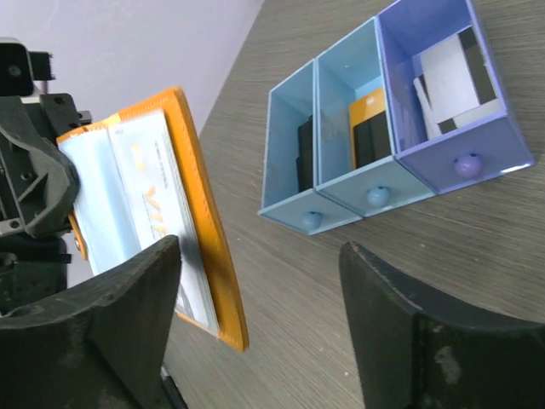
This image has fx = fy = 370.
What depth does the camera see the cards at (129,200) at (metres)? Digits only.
0.17

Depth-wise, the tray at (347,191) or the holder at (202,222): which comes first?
holder

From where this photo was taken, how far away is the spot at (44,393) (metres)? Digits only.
0.06

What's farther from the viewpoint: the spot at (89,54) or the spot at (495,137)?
spot at (89,54)

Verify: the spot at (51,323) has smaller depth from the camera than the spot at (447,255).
Yep

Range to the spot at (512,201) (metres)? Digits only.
0.28

